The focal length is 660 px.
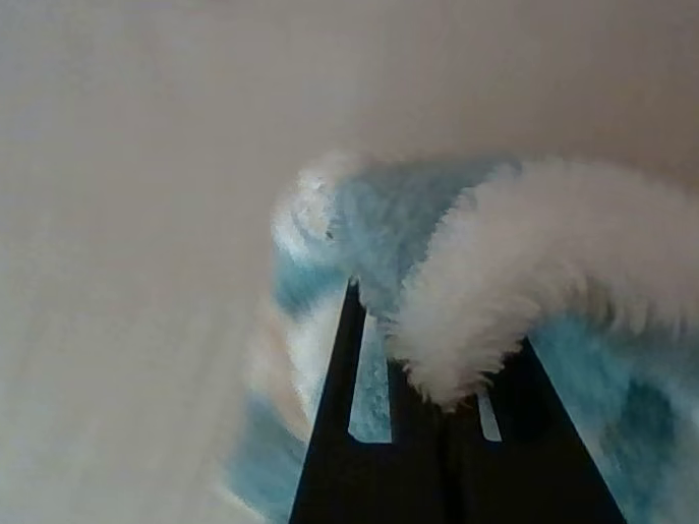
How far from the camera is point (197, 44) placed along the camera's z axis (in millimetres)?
311

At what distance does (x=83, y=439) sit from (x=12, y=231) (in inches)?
4.76

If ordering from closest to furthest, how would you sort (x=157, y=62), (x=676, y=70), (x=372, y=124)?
(x=676, y=70) → (x=372, y=124) → (x=157, y=62)

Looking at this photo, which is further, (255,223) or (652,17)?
(255,223)

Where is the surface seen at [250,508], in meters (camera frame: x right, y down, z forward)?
(-0.042, 0.106, 0.281)

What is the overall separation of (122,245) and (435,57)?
17.5 centimetres

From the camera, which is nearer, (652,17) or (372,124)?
(652,17)

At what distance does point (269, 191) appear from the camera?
0.287m

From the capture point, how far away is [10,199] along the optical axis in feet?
1.189

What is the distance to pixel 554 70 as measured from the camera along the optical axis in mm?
235

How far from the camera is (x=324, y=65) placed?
278 mm

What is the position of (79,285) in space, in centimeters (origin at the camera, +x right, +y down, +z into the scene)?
(-13.6, 1.2, 33.4)

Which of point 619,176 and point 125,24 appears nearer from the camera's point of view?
point 619,176

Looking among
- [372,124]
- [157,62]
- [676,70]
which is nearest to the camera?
[676,70]

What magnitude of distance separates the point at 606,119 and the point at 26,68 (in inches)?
12.05

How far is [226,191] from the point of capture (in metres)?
0.297

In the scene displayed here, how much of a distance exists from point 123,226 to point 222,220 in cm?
5.9

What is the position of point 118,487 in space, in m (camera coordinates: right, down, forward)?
(-0.110, 0.108, 0.314)

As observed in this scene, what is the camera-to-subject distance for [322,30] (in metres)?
0.280

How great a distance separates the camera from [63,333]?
13.25 inches

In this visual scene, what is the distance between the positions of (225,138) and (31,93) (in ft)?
0.451

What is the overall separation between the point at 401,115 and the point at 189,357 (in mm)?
143

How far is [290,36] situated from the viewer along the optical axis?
0.287m
